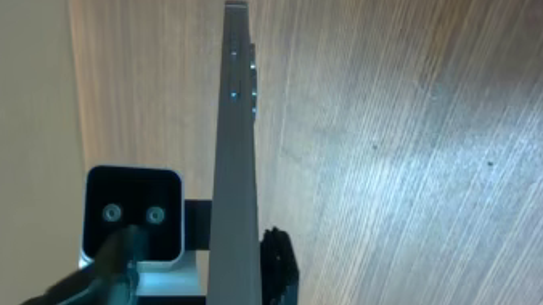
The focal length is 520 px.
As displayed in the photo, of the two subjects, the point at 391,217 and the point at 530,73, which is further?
the point at 391,217

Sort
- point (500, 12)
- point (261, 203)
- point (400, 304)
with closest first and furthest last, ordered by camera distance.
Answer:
point (500, 12), point (400, 304), point (261, 203)

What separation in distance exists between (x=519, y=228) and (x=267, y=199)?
215 mm

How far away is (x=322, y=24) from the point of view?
380 millimetres

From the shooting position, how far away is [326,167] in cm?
43.2

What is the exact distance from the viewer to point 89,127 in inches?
24.63

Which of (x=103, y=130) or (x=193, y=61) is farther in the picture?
(x=103, y=130)

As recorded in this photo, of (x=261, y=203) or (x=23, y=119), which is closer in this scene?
(x=261, y=203)

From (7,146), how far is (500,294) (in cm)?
49.7

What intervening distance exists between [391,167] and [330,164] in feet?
0.173

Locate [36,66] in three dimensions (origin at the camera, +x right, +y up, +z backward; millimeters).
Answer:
(-253, 92, -542)

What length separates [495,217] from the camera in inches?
14.36

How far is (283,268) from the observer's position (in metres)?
0.138

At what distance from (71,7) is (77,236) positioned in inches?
13.02

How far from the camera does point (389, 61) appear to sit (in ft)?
1.184

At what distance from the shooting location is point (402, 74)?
1.179 ft

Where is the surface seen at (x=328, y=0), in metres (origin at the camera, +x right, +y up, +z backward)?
(0.039, 0.105, -0.369)

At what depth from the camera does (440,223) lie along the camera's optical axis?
15.45 inches

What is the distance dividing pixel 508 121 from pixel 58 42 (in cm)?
44.9

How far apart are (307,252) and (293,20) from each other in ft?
0.708

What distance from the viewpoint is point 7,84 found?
0.519m

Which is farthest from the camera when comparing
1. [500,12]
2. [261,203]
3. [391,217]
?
[261,203]

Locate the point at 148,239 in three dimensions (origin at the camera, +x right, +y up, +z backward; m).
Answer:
(-0.053, -0.038, -0.220)
